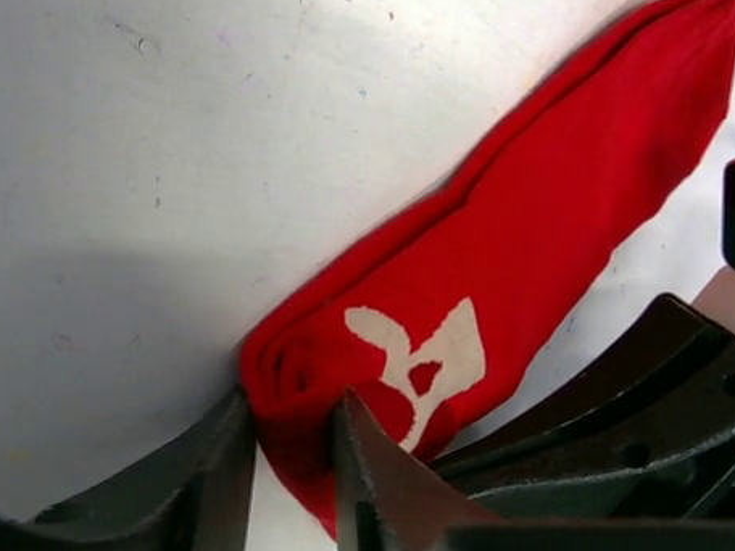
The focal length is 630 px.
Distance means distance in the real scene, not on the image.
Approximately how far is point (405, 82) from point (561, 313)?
10.9cm

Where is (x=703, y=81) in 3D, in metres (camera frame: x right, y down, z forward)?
(0.118, -0.068, 0.237)

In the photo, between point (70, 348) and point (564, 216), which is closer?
point (70, 348)

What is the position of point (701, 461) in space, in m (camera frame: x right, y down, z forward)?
(0.093, 0.052, 0.179)

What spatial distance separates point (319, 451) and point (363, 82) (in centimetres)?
8.7

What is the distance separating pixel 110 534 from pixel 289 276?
0.09 meters

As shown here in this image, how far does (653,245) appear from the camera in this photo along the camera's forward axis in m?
0.30

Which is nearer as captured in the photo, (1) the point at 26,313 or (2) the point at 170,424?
(1) the point at 26,313

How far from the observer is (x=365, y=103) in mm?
145

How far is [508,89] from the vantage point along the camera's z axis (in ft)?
0.59

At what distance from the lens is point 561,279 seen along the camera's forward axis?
213mm

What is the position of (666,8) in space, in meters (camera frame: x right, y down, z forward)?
(0.095, -0.085, 0.216)

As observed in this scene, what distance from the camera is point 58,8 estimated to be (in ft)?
0.31

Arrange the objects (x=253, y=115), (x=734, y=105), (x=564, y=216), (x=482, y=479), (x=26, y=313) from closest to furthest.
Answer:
(x=26, y=313) < (x=253, y=115) < (x=482, y=479) < (x=564, y=216) < (x=734, y=105)

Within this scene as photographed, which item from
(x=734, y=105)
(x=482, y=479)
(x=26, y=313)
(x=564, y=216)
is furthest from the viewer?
(x=734, y=105)

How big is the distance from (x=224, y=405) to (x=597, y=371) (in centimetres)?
12.4

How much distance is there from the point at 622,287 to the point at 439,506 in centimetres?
23.8

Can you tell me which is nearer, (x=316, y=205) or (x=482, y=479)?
(x=316, y=205)

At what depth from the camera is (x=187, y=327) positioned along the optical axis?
130 mm

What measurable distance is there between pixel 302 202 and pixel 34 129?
5.9cm

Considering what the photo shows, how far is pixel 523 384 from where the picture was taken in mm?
255

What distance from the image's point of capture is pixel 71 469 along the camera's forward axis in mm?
121

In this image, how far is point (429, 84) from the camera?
15.8cm
